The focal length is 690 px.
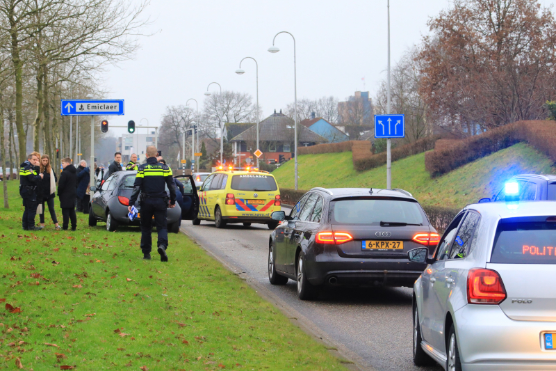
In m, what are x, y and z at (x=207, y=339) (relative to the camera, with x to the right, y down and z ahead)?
(-0.63, 1.38, 6.19)

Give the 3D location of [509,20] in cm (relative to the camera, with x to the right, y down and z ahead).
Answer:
(1301, -928, 3894)

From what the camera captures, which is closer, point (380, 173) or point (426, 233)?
point (426, 233)

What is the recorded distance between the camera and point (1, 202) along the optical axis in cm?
3222

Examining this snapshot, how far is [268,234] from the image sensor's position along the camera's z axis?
2103 cm

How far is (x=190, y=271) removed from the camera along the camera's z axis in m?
10.8

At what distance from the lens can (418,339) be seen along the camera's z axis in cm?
596

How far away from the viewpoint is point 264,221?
22.0m

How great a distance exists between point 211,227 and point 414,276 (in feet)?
47.4

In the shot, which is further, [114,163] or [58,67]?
[58,67]

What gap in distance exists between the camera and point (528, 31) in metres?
38.6

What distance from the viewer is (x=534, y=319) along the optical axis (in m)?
4.19

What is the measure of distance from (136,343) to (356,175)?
43798 millimetres

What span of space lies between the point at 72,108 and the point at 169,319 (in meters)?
14.5

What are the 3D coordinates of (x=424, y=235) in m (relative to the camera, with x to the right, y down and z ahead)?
(1.93, 0.66, 9.06)

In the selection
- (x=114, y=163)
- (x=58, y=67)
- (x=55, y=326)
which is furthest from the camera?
(x=58, y=67)

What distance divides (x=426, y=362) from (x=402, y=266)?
117 inches

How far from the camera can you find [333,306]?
30.3 feet

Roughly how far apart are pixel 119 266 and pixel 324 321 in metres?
3.73

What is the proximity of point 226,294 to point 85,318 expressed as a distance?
8.96 ft

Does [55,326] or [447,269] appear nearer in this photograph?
[447,269]

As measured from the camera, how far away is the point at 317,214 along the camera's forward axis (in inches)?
376

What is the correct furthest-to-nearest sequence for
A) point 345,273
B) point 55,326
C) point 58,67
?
point 58,67
point 345,273
point 55,326
